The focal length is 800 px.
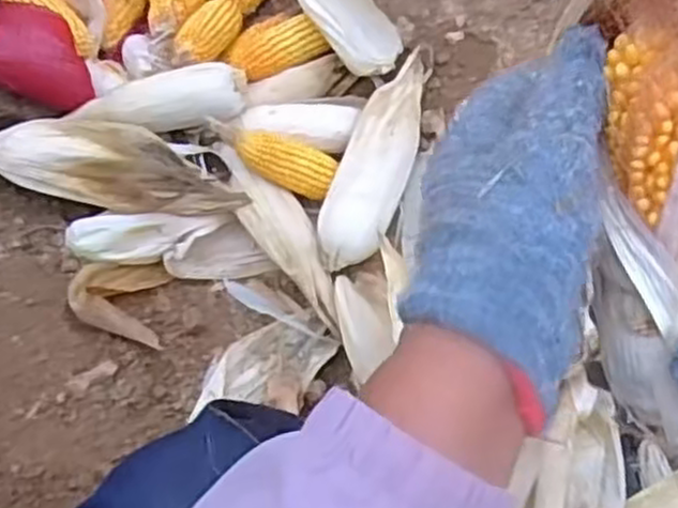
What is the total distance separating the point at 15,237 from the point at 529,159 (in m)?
0.687

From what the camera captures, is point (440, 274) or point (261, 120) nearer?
point (440, 274)

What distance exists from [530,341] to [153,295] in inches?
25.58

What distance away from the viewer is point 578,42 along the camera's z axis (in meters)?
0.294

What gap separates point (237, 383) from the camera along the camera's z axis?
2.738 feet

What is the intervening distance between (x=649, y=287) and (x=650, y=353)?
0.027m

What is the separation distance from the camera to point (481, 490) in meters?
0.260

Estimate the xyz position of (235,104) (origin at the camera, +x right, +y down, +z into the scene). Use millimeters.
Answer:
(-113, -164, 866)

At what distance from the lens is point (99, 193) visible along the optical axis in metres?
0.821

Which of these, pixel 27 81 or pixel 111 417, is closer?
pixel 111 417

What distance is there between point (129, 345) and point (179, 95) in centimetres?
27.2

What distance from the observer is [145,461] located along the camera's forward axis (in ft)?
1.153

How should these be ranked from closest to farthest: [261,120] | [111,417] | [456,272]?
1. [456,272]
2. [111,417]
3. [261,120]

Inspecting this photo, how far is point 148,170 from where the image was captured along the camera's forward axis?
0.810 metres

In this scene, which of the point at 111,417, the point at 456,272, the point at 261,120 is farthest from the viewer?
the point at 261,120

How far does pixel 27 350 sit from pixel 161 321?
0.440 feet

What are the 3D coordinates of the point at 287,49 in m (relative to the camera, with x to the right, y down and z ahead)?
(-0.060, -0.240, 0.927)

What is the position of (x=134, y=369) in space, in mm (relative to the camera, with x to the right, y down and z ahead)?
(-201, 113, 795)

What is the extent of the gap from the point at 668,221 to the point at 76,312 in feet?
2.018

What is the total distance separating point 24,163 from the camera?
2.659ft

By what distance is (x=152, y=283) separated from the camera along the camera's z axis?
2.832 feet

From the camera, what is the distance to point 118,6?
1000mm
